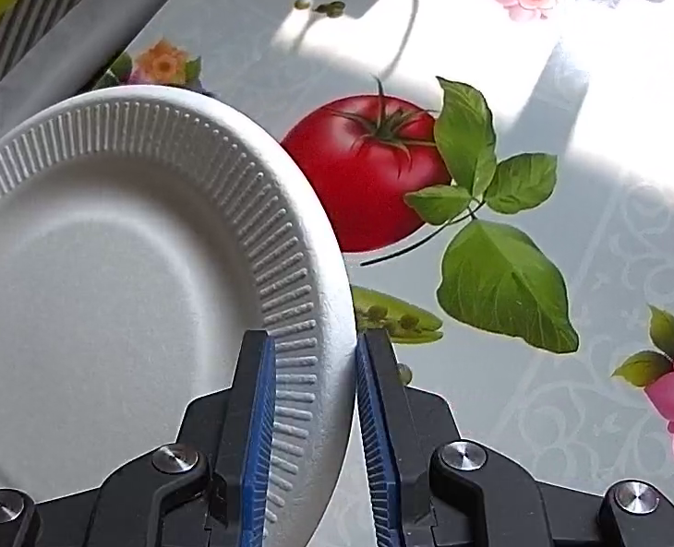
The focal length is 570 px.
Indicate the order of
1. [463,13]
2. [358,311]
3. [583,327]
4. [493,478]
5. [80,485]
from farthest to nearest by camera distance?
1. [463,13]
2. [358,311]
3. [583,327]
4. [80,485]
5. [493,478]

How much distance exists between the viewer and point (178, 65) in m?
0.240

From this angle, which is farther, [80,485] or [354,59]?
[354,59]

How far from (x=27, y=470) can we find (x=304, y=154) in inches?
5.86

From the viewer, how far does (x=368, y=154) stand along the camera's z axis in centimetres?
20.5

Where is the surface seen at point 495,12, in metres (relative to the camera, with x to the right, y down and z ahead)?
(0.070, -0.111, 0.220)

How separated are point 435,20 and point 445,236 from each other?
0.105 meters

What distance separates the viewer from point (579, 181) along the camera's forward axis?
0.587ft

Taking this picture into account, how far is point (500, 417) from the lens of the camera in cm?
15.6

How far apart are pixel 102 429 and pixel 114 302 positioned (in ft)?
0.120

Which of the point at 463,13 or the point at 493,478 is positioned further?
the point at 463,13

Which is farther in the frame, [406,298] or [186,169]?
[406,298]

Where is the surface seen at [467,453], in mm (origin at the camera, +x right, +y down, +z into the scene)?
(20, 28, 84)

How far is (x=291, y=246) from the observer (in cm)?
13.4

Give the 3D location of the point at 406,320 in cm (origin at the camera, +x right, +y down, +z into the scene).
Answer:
(2.2, 1.5, 17.6)

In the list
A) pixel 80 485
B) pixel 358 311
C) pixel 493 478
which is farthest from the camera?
pixel 358 311

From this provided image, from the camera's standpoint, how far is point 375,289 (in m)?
0.183

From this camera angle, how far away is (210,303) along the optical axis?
145 mm

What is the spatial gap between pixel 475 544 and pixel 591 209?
13.5cm

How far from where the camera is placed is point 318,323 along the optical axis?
0.415 feet

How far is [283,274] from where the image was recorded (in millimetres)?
134

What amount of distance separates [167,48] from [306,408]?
7.44 inches

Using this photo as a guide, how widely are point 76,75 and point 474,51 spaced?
0.234 metres
